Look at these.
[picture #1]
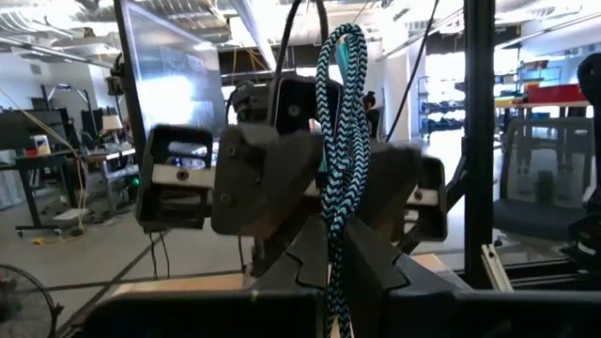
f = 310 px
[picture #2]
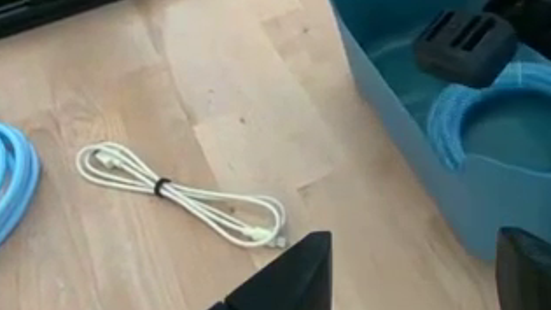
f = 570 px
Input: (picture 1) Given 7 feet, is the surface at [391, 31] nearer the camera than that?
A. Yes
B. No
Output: B.
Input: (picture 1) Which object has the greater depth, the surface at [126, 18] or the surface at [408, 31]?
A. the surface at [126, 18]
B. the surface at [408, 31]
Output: B.
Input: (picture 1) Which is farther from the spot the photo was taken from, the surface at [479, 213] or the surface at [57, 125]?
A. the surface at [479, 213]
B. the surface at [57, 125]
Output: B.
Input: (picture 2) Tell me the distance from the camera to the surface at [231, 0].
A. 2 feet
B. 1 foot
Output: A.
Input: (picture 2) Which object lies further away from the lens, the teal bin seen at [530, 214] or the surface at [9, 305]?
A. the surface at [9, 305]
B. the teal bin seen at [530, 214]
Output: A.
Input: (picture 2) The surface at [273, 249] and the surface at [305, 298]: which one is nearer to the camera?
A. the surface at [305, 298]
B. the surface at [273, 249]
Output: A.
